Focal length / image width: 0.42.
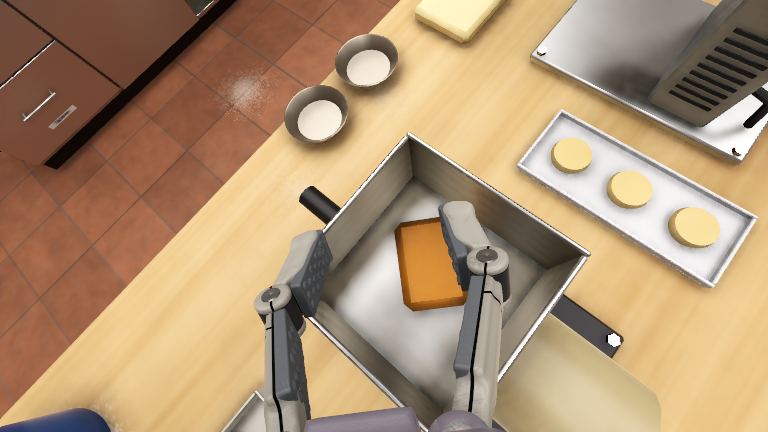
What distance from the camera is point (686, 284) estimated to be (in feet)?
1.210

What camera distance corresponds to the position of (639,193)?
15.27 inches

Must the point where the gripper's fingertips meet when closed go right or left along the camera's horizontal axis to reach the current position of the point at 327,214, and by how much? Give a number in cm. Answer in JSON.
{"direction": "left", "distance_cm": 5.7}

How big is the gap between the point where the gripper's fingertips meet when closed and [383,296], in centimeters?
9.4

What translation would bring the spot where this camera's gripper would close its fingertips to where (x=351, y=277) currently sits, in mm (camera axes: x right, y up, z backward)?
(-21, -27, -92)

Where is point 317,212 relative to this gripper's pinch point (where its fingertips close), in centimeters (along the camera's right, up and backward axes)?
(-6.9, 1.7, -22.0)

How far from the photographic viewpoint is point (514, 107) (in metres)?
0.458

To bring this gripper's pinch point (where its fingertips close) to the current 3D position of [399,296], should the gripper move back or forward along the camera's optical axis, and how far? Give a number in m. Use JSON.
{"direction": "forward", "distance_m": 0.084}

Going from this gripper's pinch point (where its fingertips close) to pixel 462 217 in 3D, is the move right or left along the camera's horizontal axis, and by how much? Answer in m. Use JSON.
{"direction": "right", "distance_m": 0.029}

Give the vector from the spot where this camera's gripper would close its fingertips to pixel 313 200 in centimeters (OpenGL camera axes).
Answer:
(-7.3, 3.0, -22.1)

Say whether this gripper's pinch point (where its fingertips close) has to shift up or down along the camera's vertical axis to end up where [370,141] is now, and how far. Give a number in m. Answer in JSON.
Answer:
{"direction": "up", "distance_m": 0.118}

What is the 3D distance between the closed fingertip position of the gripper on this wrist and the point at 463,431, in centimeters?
8.0

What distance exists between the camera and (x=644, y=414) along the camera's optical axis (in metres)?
0.184

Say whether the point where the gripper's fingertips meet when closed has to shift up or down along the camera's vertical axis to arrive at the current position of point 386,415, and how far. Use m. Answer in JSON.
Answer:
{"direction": "down", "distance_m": 0.022}

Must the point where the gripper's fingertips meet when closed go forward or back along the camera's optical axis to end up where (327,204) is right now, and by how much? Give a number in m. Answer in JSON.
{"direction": "forward", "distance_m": 0.219}

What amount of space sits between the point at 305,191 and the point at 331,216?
4.1cm

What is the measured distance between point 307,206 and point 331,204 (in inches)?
1.06

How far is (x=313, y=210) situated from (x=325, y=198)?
0.058 feet

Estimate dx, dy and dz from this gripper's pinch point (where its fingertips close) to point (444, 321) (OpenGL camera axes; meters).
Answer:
(0.038, -0.051, -0.077)

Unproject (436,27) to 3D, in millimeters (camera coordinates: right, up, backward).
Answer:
(79, 283, -502)
